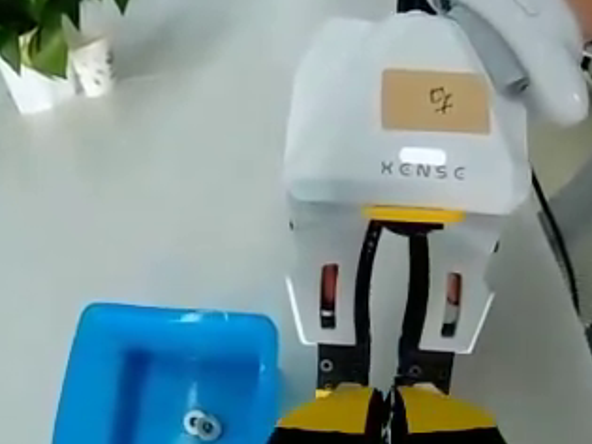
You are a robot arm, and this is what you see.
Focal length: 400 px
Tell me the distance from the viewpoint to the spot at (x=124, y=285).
287 mm.
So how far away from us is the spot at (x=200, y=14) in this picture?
700 mm.
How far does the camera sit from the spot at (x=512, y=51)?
81 mm.
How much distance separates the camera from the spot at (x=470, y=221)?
142 mm.
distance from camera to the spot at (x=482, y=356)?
225 mm.
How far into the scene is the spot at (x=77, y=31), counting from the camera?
419 mm.
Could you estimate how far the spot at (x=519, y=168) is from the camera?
84 mm.
